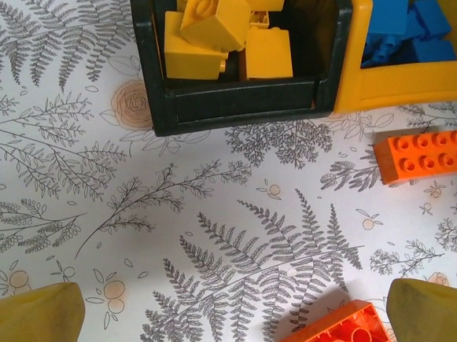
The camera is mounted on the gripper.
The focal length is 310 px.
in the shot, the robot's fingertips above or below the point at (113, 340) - Above.
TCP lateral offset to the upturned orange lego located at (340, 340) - Right by 2.6 in.
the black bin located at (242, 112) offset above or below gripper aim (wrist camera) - Up by 1.1 in.
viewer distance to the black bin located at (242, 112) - 7.7 in.
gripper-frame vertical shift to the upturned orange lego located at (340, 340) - Down by 3.7 in.
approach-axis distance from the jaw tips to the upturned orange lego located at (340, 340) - 2.1 in.
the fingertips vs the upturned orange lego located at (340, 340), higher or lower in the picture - Higher.
